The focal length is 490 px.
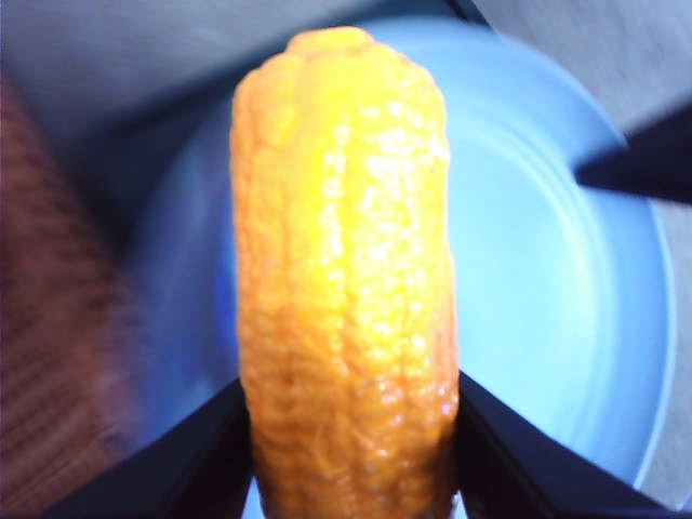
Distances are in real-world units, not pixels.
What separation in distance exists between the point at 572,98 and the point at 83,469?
279 millimetres

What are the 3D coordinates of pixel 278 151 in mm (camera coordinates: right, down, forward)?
(-13, -19, 85)

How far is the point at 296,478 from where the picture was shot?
8.8cm

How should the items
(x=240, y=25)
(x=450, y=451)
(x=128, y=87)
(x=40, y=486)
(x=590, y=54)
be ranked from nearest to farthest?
(x=450, y=451) → (x=40, y=486) → (x=128, y=87) → (x=240, y=25) → (x=590, y=54)

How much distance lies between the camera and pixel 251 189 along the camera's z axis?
0.09 metres

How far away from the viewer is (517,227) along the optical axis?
22.5 centimetres

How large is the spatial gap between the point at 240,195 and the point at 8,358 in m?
0.19

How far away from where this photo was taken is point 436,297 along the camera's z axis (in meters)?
0.09

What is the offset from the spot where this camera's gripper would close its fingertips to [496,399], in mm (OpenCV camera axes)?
(28, -1, -22)

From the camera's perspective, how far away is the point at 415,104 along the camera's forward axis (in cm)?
9.0

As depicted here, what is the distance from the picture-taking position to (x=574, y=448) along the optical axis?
226mm

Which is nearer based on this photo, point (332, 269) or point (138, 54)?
point (332, 269)

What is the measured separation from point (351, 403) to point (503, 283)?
0.15 metres

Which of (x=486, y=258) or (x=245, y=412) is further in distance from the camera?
(x=486, y=258)

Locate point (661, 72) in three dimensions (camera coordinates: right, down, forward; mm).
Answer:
(258, -158, 414)

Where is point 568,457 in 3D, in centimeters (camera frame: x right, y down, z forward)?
(3.4, 3.2, 8.0)

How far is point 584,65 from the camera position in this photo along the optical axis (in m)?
0.39

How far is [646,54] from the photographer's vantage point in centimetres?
41.5

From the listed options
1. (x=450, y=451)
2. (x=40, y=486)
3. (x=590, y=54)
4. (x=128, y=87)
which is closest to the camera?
(x=450, y=451)

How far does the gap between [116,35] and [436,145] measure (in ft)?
0.89

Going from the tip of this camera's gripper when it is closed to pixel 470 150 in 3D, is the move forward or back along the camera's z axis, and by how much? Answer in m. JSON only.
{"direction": "forward", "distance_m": 0.090}

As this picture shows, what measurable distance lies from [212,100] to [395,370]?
0.25 metres

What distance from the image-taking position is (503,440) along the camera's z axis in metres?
0.09

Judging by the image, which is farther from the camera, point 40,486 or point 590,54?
point 590,54

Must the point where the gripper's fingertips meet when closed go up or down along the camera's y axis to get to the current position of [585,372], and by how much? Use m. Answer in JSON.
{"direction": "down", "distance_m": 0.024}

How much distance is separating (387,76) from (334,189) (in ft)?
0.08

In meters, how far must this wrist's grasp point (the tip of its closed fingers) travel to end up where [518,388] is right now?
0.12
